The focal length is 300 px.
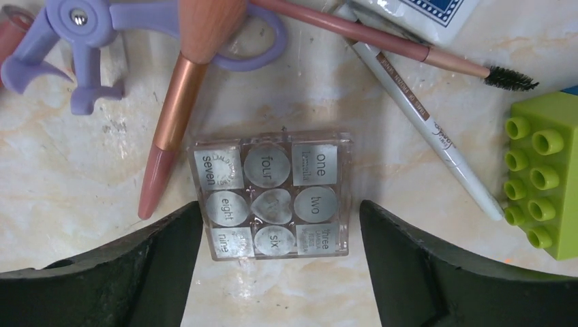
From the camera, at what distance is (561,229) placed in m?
0.12

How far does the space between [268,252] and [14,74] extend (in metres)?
0.12

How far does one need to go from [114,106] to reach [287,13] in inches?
3.29

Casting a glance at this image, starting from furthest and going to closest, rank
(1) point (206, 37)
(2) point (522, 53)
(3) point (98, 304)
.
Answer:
1. (2) point (522, 53)
2. (1) point (206, 37)
3. (3) point (98, 304)

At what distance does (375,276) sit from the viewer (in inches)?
4.63

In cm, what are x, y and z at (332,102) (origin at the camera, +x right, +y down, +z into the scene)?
(1.8, -2.7, 12.6)

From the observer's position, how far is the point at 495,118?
129mm

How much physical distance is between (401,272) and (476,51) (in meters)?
0.09

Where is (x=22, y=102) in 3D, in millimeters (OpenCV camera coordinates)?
(-116, -27, 126)

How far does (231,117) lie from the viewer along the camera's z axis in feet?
0.42

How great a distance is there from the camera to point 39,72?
0.10m

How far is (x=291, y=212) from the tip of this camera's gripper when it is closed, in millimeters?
13

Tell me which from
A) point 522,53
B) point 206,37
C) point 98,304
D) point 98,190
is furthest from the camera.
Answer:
point 98,190

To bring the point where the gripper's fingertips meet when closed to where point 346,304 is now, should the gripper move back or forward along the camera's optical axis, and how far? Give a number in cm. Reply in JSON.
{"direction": "forward", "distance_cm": 3.6}

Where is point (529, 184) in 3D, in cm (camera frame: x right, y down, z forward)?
(10.6, 0.8, 12.8)

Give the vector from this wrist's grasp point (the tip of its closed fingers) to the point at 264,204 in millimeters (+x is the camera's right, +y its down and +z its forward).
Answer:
(-8, -2, -14)

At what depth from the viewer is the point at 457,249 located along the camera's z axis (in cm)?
8.8

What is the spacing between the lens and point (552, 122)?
107 millimetres

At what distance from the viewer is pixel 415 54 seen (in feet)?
0.35

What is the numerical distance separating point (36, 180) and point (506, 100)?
222 millimetres

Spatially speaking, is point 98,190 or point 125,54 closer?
point 125,54

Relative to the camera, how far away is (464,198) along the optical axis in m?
0.15

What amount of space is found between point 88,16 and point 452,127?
0.15 m

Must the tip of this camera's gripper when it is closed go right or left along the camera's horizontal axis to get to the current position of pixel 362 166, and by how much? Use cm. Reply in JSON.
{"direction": "right", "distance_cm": 3.9}

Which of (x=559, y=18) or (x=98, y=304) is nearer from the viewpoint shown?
(x=98, y=304)

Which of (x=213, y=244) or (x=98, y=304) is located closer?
(x=98, y=304)

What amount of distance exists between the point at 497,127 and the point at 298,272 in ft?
0.41
